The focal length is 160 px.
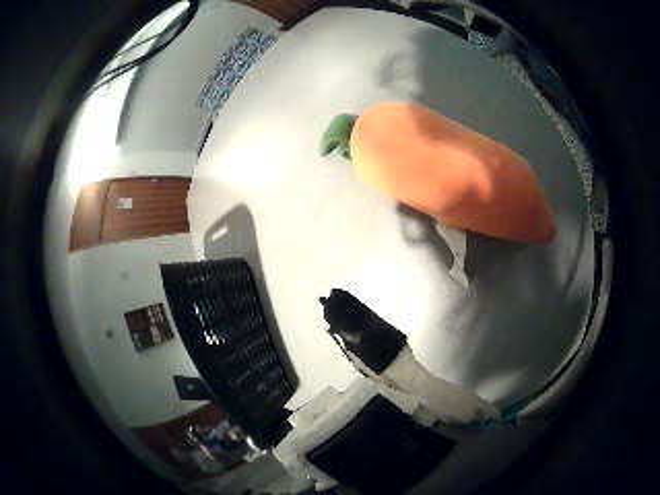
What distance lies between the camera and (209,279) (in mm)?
178

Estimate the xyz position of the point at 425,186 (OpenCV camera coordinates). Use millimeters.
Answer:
(46, -27, 63)

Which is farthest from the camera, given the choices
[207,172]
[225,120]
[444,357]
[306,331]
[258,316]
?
[207,172]

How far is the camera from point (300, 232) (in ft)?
0.577

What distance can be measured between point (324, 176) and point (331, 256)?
0.083 meters

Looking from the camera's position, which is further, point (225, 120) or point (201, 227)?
point (201, 227)

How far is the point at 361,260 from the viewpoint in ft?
0.460

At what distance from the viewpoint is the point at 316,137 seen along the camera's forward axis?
0.492 ft

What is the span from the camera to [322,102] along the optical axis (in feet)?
0.455

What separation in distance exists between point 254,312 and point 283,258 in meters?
0.115

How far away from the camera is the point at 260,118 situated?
19.9 cm

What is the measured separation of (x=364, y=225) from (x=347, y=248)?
2.7cm

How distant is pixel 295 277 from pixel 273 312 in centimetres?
9.0

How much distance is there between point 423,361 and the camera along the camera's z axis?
0.372 ft

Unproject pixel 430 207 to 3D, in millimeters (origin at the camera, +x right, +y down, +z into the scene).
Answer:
(54, -19, 70)

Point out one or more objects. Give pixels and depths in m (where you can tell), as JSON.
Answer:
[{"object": "orange toy carrot", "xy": [448, 176], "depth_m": 0.052}, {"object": "white bench", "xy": [300, 205], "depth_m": 0.172}, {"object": "black mesh container", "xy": [232, 341]}]

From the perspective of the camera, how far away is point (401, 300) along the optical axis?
4.88 inches

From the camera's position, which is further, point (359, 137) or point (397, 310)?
point (397, 310)
